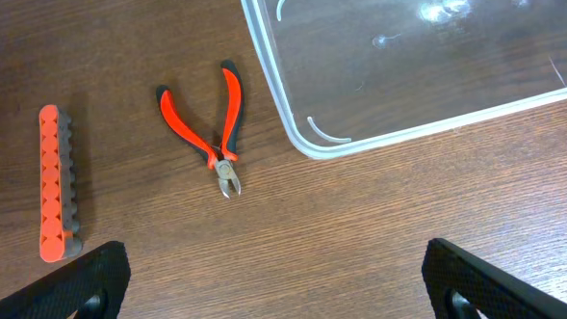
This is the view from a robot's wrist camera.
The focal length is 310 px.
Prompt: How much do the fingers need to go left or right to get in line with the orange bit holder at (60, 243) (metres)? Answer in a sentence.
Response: Measured left/right from the fingertips, the orange bit holder at (60, 243) sits 0.159 metres to the left.

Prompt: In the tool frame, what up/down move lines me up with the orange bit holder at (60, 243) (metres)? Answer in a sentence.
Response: For the arm to point straight at the orange bit holder at (60, 243), its up/down shift in the tool frame is 0.091 metres down.

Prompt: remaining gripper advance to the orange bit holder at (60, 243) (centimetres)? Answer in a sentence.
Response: Along the tool axis, the orange bit holder at (60, 243) sits beyond the tool tip by 10.1 centimetres.

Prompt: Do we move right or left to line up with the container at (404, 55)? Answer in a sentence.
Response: The side of the gripper that the container at (404, 55) is on is the right.

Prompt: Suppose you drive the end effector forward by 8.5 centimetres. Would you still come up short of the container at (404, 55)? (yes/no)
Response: Yes

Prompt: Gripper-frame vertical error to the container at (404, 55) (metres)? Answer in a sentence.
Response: In gripper coordinates, the vertical correction needed to align with the container at (404, 55) is 0.027 metres up.

